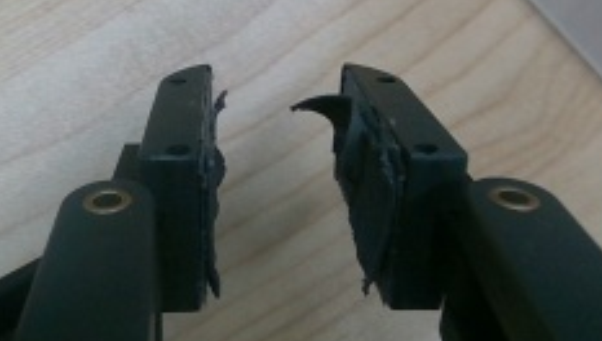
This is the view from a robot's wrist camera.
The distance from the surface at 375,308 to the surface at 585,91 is 7 cm.
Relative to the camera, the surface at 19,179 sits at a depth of 11 cm.
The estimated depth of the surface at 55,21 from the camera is 12 cm.
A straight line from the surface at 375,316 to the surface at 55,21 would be 10 cm long.
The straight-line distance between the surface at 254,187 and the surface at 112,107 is 4 cm.
